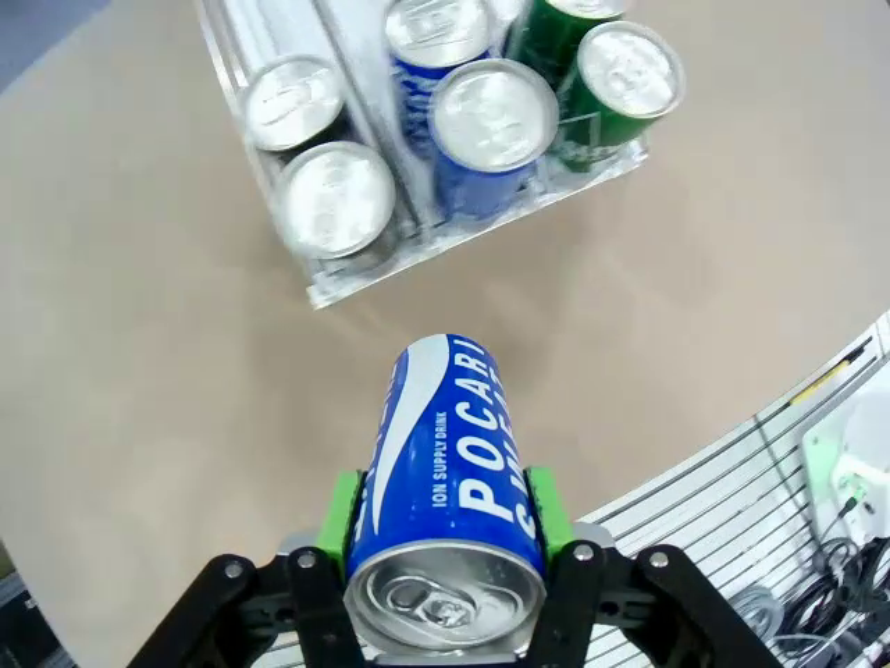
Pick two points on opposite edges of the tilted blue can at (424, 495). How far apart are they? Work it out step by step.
True size ~ 4.5 cm
Endpoints: (360, 493), (530, 500)
Size in pixels = sqrt((530 - 360)**2 + (500 - 493)**2) = 170 px
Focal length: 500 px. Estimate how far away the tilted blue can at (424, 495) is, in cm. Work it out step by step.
Distance from the camera = focal length * true size / size in pixels = 500 * 4.5 / 170 = 13.2 cm
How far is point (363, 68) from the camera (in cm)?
32.7
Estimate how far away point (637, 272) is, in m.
0.346
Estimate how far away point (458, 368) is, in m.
0.180
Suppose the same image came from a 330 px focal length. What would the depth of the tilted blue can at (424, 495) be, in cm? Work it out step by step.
Distance from the camera = focal length * true size / size in pixels = 330 * 4.5 / 170 = 8.7 cm
